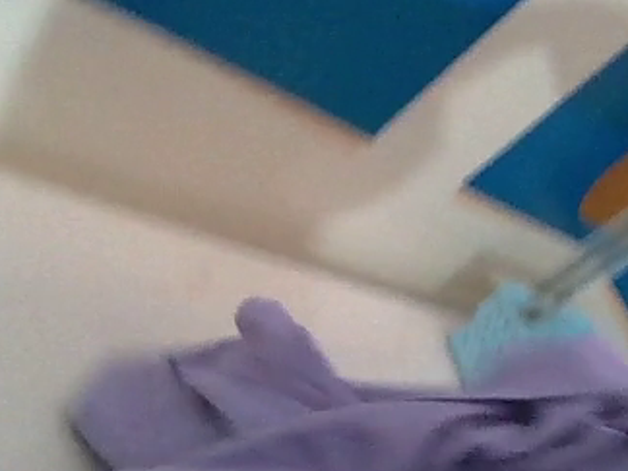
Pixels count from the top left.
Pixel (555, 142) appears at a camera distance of 677 mm.
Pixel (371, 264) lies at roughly 744 mm from the camera.
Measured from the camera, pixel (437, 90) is 577 mm away.
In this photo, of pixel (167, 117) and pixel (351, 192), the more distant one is pixel (351, 192).
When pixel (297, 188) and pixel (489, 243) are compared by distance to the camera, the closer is pixel (297, 188).
